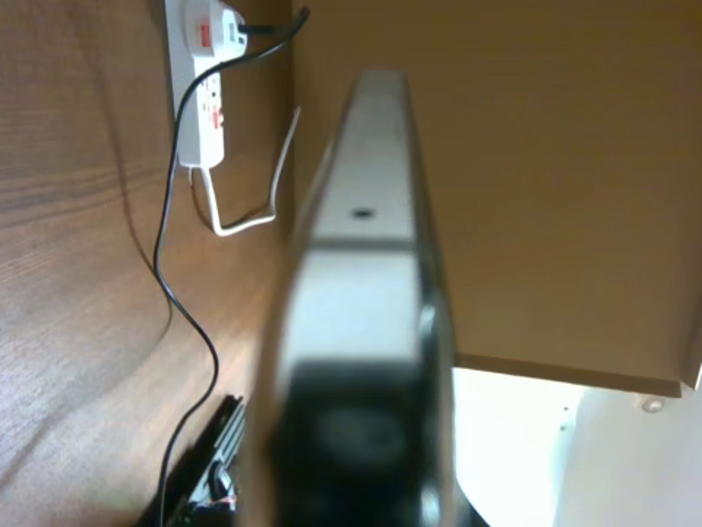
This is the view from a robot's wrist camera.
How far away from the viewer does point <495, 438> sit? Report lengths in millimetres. Its depth is about 2616 millimetres.
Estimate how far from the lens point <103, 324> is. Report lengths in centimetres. Approximately 38.7 centimetres.
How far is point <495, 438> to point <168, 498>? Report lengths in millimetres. They're about 2453 millimetres apart.
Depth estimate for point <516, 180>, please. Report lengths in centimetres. 78.8 centimetres, roughly.
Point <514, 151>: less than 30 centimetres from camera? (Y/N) N
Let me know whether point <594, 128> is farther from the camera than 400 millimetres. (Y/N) Y
